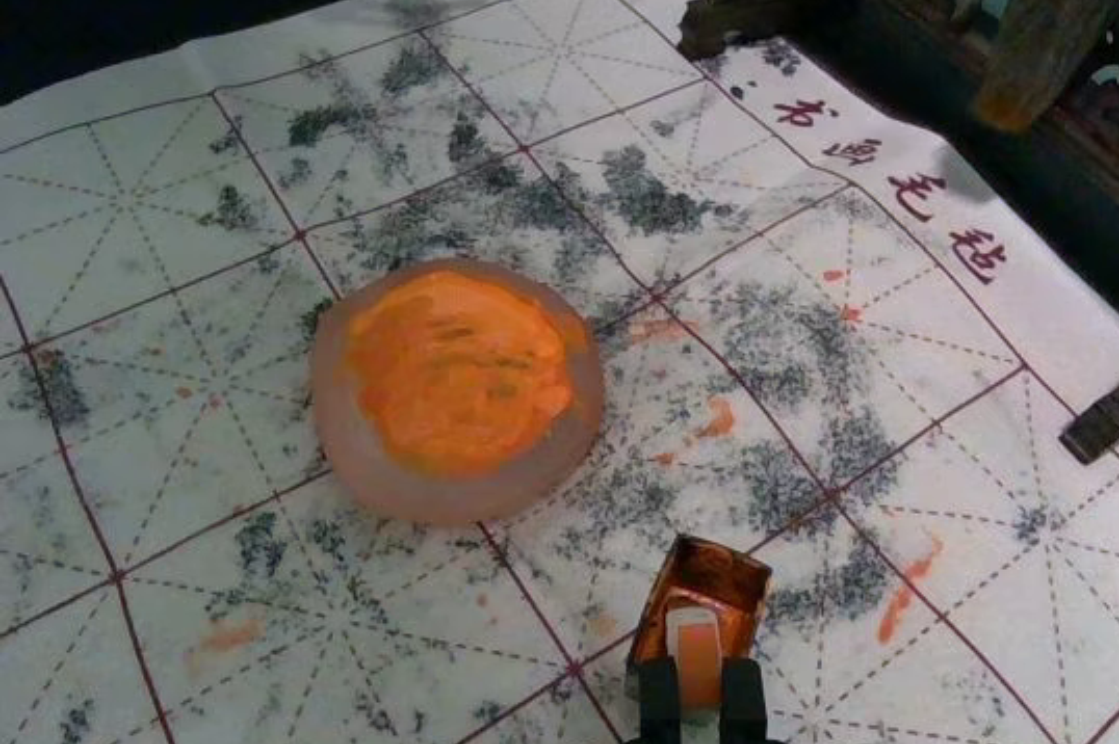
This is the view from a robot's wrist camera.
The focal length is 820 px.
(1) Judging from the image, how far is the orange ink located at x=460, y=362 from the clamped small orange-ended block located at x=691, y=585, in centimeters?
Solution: 11.3 cm
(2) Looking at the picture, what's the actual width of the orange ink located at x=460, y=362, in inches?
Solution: 3.0 in
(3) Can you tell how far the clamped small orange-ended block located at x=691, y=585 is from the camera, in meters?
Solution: 0.212 m
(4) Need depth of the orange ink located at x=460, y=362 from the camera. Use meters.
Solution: 0.271 m
